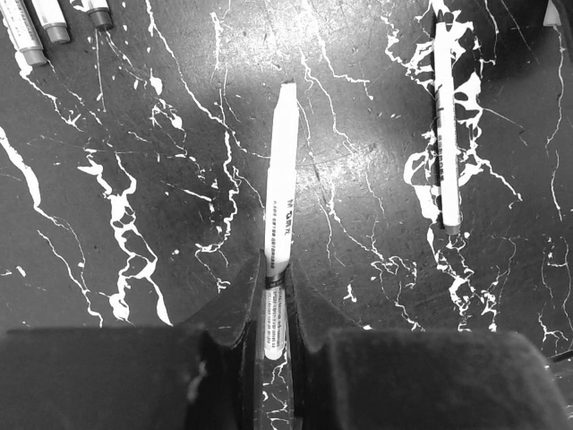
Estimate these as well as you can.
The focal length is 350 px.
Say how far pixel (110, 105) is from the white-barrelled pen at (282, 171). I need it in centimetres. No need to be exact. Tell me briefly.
It's about 13 cm.
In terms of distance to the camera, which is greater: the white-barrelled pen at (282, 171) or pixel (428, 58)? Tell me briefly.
Pixel (428, 58), by depth.
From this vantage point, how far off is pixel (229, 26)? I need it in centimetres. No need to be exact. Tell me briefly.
It's 18 cm away.
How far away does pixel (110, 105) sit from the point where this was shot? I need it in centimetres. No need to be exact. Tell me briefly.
About 19 cm.
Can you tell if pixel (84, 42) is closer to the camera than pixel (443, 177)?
Yes
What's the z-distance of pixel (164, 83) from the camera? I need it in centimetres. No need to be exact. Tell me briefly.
The camera is 19 cm from pixel (164, 83).
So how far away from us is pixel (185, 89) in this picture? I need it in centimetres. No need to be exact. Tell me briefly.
It's 19 cm away.
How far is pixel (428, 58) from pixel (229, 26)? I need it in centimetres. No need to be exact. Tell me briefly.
Roughly 11 cm.
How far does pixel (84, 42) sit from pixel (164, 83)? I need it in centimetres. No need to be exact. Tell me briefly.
They're about 4 cm apart.
